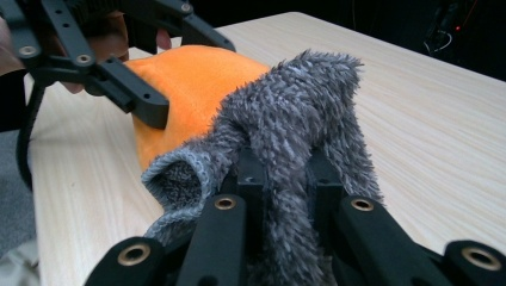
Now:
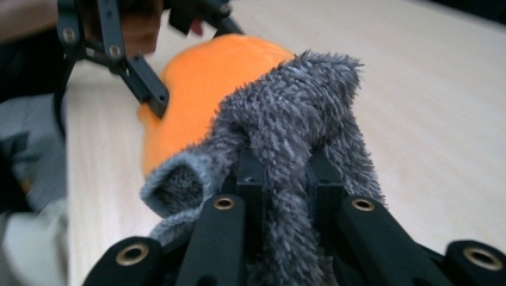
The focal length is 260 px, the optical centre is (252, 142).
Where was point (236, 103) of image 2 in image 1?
moved
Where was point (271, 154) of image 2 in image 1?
moved
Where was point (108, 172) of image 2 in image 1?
[78, 210]
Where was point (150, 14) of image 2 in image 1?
moved
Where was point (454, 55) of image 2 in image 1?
[385, 79]
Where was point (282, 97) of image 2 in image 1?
moved
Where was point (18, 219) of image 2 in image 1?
out of view
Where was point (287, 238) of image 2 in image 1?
moved
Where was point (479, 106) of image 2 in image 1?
[405, 122]
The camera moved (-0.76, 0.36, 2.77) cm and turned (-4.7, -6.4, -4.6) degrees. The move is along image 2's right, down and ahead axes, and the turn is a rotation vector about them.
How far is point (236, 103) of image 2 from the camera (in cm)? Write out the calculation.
Same point in image 1: it moved, so can't triangulate
Depth by eye ≈ 9.0 cm
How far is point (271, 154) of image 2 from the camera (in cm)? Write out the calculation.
Same point in image 1: it moved, so can't triangulate
Depth by eye ≈ 8.0 cm
